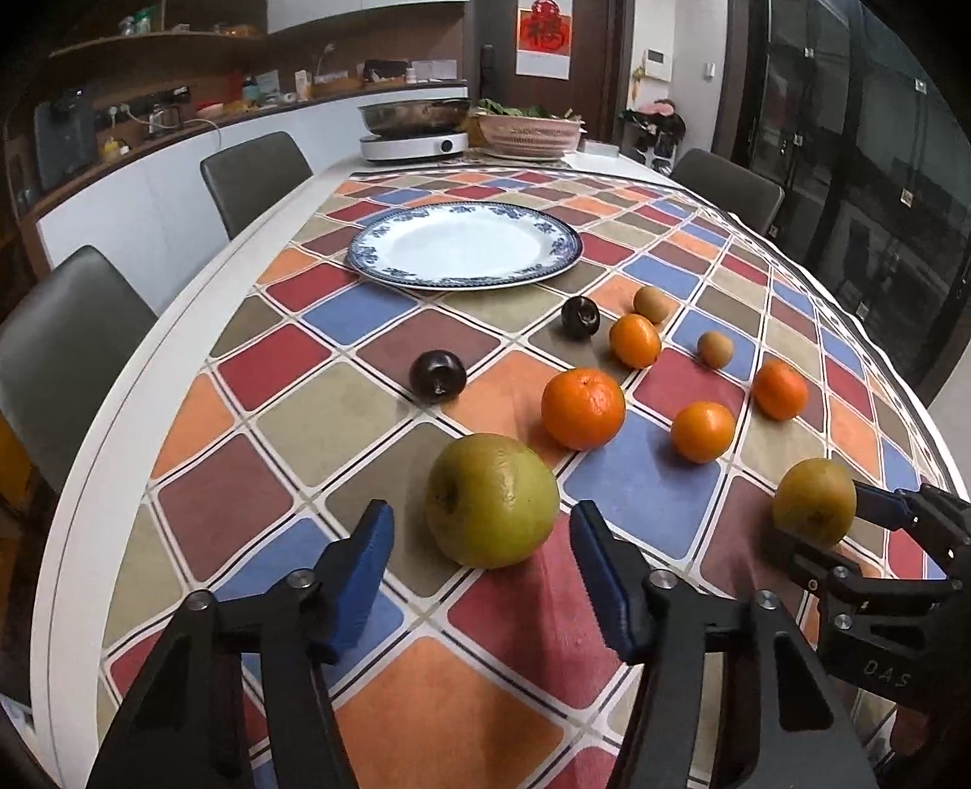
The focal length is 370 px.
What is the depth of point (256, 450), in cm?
17.1
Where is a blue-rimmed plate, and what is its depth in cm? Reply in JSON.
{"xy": [365, 246], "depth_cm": 30.7}
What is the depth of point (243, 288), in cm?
29.0
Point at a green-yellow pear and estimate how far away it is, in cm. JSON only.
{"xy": [492, 501], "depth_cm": 11.1}
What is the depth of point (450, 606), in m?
0.126
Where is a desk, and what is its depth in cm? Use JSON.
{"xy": [182, 340], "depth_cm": 23.9}
